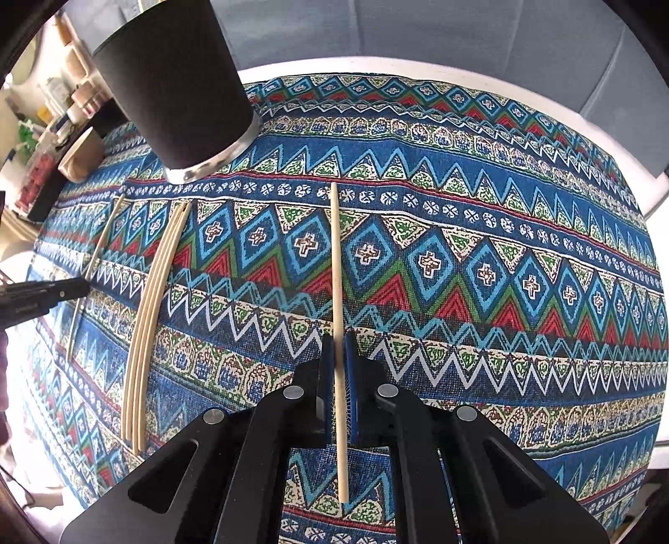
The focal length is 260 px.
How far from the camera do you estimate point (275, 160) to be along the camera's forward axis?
0.19 meters

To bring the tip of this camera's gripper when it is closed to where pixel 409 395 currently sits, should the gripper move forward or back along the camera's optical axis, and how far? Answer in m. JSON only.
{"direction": "back", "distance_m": 0.053}

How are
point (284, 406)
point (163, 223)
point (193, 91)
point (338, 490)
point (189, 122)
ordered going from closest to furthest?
point (284, 406) < point (338, 490) < point (193, 91) < point (189, 122) < point (163, 223)

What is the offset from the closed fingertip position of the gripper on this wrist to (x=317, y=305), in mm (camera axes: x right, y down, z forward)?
(-10, -22, 9)

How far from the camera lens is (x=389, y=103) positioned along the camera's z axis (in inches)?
7.95

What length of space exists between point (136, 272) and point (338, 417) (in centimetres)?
18.6

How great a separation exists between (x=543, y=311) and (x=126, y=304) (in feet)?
0.97

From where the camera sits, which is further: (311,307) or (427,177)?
(427,177)

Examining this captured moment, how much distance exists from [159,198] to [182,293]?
0.384ft

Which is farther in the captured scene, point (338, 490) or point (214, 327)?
point (214, 327)

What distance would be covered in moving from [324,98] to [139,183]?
0.23m

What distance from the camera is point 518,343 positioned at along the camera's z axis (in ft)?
0.38

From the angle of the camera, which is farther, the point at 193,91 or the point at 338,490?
the point at 193,91

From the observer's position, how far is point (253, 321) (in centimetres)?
13.9

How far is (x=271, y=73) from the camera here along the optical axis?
0.904 feet

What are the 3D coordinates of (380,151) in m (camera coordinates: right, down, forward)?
(0.035, -0.097, 0.178)

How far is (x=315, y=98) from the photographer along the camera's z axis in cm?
22.5

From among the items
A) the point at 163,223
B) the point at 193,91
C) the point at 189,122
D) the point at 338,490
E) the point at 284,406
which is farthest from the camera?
the point at 163,223

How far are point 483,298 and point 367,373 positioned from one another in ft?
0.27

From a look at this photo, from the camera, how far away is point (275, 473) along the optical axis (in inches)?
1.87

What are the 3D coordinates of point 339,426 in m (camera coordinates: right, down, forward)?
(0.003, 0.070, 0.109)

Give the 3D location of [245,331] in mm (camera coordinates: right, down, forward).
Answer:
(-50, 30, 137)

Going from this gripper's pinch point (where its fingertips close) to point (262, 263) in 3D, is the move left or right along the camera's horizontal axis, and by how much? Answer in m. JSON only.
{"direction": "left", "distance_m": 0.044}

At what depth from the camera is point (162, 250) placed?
164 mm

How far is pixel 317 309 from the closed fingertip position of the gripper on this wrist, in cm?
2.4

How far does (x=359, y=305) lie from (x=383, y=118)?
0.551 feet

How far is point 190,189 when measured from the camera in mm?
192
